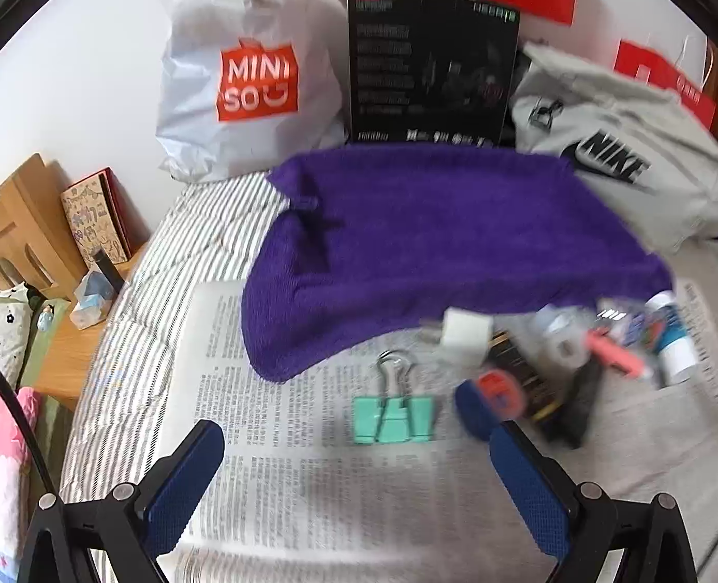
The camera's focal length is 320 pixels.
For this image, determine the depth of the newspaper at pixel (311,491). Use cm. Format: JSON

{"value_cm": 13.7}

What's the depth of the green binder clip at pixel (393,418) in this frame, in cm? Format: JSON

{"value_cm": 15.4}

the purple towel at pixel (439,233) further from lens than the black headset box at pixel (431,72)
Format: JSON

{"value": false}

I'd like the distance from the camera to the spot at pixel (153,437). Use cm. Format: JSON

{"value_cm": 15.4}

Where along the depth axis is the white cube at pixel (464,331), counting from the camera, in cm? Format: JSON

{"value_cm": 17.5}

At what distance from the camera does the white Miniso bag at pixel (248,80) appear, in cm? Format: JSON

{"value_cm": 25.6}

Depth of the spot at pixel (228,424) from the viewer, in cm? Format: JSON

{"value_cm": 16.2}

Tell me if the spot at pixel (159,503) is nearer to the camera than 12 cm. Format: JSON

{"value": true}

